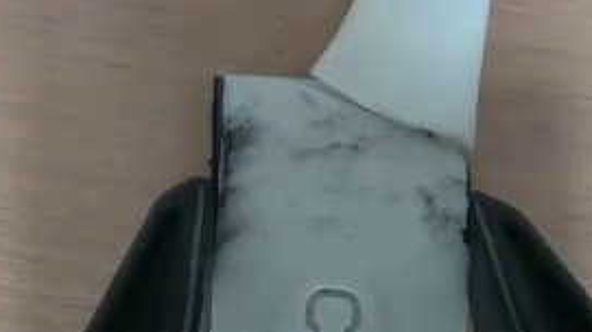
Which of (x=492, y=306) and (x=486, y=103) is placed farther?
(x=486, y=103)

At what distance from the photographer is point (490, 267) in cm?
11.1

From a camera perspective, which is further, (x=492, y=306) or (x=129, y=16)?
(x=129, y=16)

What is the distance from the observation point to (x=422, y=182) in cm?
12.6

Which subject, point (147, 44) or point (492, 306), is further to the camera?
point (147, 44)

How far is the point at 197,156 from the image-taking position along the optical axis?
0.509 ft

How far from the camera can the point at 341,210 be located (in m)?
0.124

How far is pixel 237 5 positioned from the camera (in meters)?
0.160

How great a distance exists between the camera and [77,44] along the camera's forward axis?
15.7 cm

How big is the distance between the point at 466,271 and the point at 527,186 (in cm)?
4.2

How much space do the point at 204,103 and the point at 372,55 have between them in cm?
4.2

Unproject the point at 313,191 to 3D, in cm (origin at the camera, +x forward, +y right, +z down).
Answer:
(12.4, 0.3, 0.4)

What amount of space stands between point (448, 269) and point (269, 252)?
0.103 ft

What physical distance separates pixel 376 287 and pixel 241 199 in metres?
0.028

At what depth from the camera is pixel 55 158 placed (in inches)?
6.04

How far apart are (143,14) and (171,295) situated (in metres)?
0.079

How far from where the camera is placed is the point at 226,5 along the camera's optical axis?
0.525 feet

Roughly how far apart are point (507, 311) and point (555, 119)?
7.1 centimetres

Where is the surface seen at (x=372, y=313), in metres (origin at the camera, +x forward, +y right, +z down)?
(0.121, 0.013, 0.025)

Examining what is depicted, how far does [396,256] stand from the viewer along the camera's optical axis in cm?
12.3

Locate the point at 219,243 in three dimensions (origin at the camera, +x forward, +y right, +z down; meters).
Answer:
(0.122, -0.013, 0.013)
